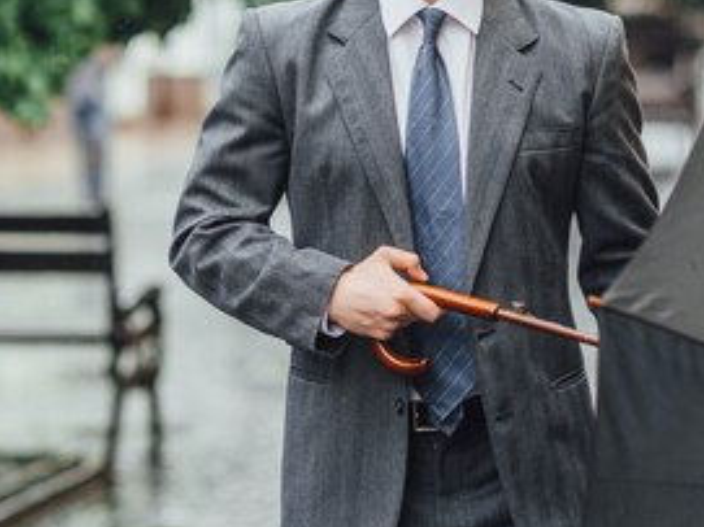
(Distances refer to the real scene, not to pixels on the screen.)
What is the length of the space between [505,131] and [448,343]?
0.30m

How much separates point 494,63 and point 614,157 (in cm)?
22

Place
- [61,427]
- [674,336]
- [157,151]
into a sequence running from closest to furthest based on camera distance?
[674,336]
[61,427]
[157,151]

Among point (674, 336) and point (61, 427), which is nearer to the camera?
point (674, 336)

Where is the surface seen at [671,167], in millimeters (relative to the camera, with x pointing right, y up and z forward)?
(3394, 1023, 30372)

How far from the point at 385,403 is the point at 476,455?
0.14m

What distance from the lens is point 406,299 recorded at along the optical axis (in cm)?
362

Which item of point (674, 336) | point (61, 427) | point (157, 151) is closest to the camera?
point (674, 336)

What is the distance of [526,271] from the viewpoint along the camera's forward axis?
390cm

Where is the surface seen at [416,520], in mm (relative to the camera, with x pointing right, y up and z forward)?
(88, -349, 3870)

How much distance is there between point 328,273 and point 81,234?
7478mm

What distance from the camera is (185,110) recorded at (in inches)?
1856

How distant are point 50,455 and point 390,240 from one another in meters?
6.99

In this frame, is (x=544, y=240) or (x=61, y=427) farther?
(x=61, y=427)

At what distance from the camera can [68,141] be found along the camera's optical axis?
40.4 meters

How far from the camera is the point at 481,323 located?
377cm

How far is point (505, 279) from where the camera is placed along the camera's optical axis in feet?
12.7

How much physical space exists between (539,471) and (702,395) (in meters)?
0.34

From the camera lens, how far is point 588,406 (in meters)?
3.92

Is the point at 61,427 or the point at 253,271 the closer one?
the point at 253,271

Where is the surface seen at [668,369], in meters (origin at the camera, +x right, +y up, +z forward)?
(0.39, -0.13, 3.54)

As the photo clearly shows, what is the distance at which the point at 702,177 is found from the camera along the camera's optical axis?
358 cm

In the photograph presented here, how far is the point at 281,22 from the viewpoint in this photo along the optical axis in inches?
158
